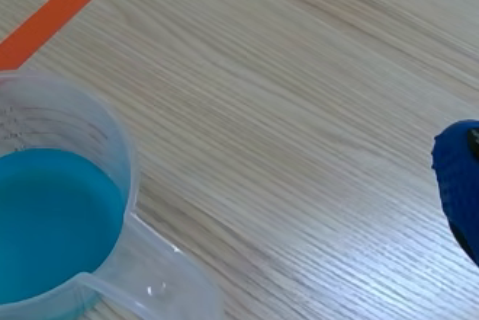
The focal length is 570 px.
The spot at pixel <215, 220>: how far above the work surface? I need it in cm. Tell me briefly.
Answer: Its height is 0.0 cm.
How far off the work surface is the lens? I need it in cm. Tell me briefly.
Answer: It's 28.3 cm up.
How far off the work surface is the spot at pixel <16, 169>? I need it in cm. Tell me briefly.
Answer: It's 3.0 cm up.
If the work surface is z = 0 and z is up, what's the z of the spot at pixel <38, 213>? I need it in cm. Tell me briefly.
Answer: It's 2.1 cm up.
